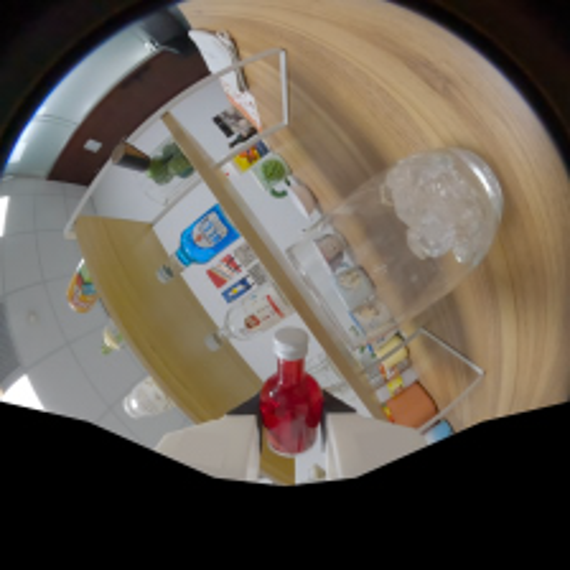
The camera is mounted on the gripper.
Would you say the surface at (418, 237) is behind the red-and-white labelled bottle at (255, 316), depth-wise, from the camera's view? Return a boolean. false
How far is the red-and-white labelled bottle at (255, 316) from the blue-labelled bottle at (204, 235)? ~8.4 cm
Give the depth of the blue-labelled bottle at (204, 235) relative to the camera. ~18.0 cm
I want to know how far the surface at (418, 237) is from the surface at (273, 360). ~223.5 cm
